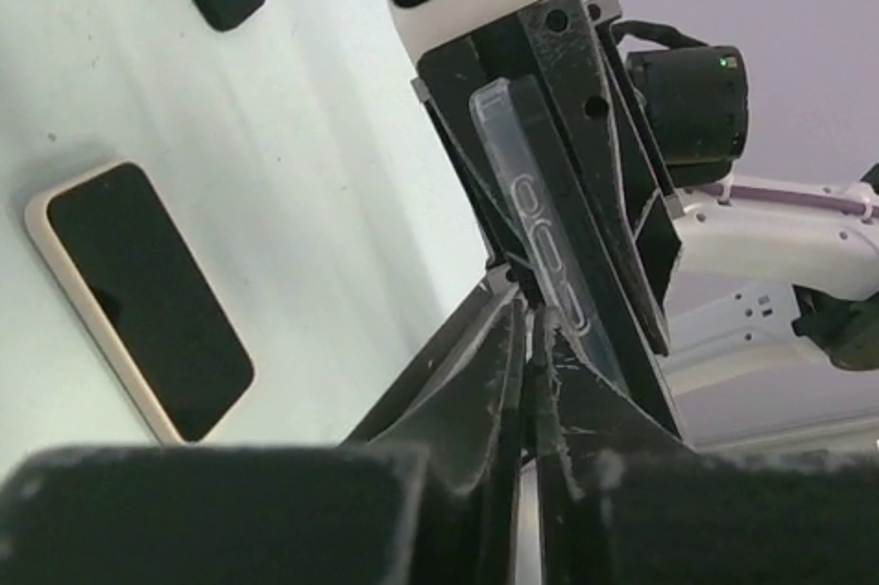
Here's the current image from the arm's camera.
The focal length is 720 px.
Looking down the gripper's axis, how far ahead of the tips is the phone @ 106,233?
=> It's 14.1 centimeters.
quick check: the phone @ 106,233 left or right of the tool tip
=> Left, as far as I can tell.
